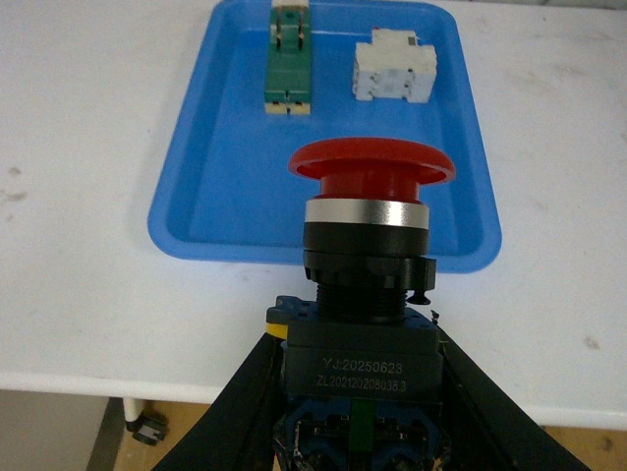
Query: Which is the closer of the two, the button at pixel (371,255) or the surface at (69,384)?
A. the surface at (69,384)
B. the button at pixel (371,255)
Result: B
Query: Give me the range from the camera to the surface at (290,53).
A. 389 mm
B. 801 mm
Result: A
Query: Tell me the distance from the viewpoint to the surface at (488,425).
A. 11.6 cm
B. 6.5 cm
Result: B
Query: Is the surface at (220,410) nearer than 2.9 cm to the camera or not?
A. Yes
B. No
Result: B
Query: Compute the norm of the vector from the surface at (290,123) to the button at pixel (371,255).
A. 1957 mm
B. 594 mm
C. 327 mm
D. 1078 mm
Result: C
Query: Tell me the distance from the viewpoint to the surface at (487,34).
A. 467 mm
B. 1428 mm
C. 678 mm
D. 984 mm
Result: A
